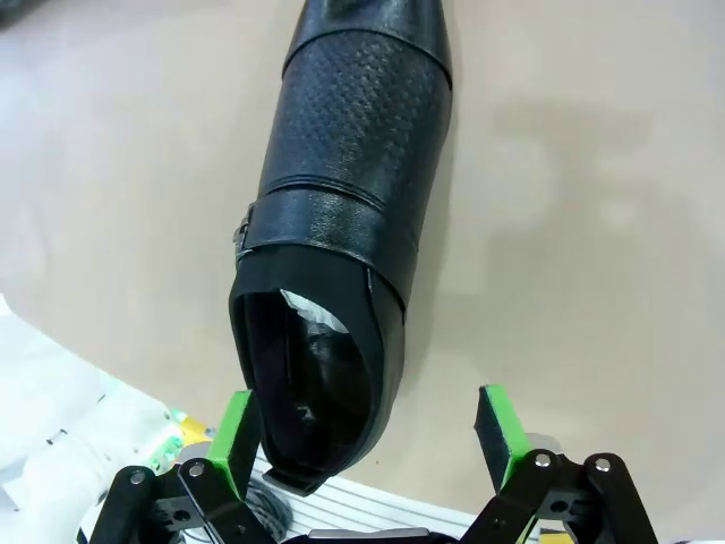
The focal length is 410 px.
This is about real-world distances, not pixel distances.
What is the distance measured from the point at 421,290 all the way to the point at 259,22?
186mm

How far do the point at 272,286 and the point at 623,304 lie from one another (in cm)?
17.7

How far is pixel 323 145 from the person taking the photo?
0.15 metres

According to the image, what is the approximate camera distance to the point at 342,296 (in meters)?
0.14

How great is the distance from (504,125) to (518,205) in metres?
0.04

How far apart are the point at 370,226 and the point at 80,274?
342 mm

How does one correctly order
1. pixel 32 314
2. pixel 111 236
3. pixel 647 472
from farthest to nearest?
pixel 32 314 > pixel 111 236 > pixel 647 472

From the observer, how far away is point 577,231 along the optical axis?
187 mm

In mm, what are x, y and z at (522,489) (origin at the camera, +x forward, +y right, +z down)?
(82, 37, 48)

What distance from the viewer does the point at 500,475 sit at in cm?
10.3

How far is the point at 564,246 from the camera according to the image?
19.1 cm

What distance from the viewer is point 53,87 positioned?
285 mm

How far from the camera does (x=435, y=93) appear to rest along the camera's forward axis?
157mm

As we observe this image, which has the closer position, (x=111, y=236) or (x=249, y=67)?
(x=249, y=67)

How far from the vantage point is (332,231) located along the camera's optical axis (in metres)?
0.14

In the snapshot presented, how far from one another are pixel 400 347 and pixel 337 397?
0.128 ft

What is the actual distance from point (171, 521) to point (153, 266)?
9.79 inches

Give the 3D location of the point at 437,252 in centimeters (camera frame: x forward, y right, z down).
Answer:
(21.6, 4.0, -1.5)

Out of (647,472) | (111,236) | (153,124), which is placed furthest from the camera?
(111,236)

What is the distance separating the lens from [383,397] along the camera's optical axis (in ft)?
0.51

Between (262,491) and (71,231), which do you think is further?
(262,491)

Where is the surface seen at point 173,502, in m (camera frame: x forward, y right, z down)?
(0.085, -0.047, 0.056)

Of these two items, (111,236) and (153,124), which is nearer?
(153,124)
